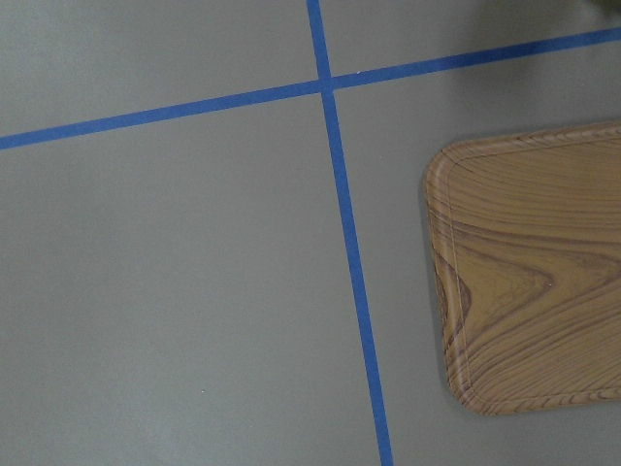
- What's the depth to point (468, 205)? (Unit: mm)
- approximately 346 millimeters
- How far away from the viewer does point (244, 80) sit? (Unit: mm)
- approximately 359 millimeters
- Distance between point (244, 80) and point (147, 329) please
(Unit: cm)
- approximately 21.9 centimeters
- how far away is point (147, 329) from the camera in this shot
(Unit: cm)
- approximately 37.5 centimeters
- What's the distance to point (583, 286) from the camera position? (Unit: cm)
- approximately 34.7 centimeters
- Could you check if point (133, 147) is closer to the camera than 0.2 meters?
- nope
